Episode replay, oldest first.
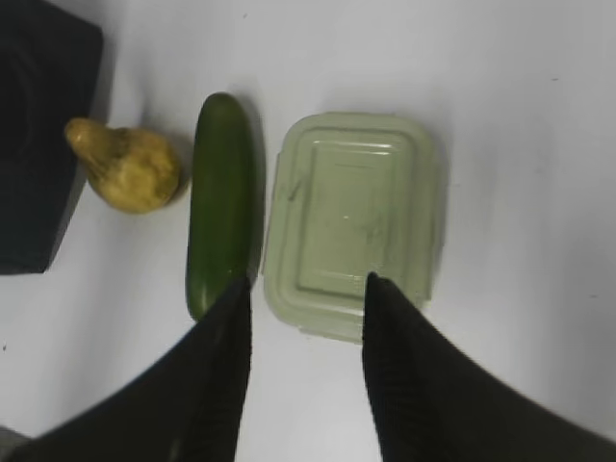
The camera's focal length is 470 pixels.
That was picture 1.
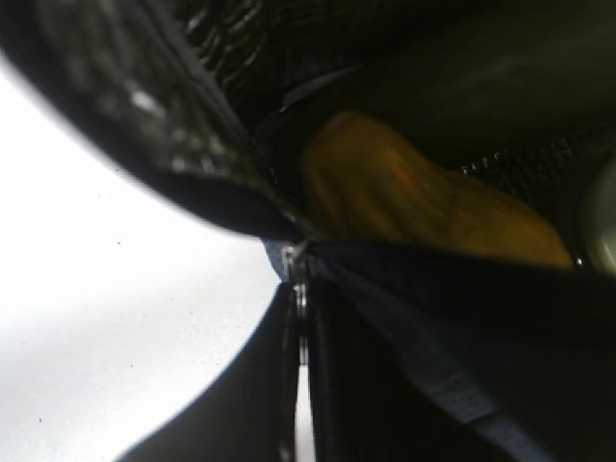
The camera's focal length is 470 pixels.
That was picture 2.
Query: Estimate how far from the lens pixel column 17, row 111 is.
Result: 235 millimetres
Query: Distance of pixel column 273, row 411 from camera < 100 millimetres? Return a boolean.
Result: True
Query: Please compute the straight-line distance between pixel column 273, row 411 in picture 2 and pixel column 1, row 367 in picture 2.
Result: 165 millimetres
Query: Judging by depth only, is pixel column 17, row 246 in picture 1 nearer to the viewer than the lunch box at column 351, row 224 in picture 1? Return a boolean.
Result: False
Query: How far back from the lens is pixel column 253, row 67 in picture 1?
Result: 406 millimetres
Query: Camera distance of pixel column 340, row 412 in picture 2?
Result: 67 millimetres
